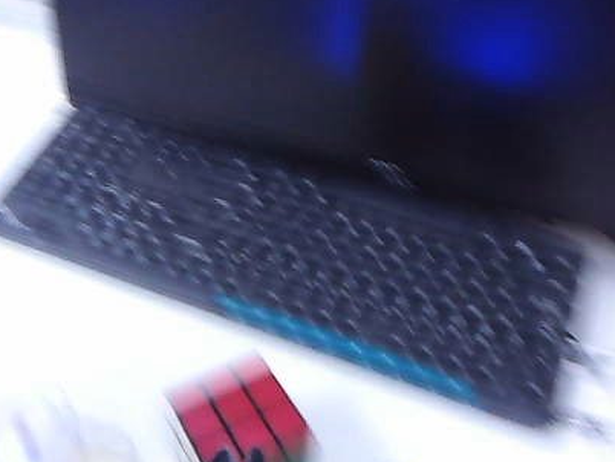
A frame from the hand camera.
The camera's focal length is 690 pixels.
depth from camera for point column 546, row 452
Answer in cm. 43.8 cm
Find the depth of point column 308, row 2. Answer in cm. 43.8 cm
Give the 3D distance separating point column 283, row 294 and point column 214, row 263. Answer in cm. 5.7 cm
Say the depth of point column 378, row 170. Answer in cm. 50.8 cm
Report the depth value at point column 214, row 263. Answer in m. 0.509 m
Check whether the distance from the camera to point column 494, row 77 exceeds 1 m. No
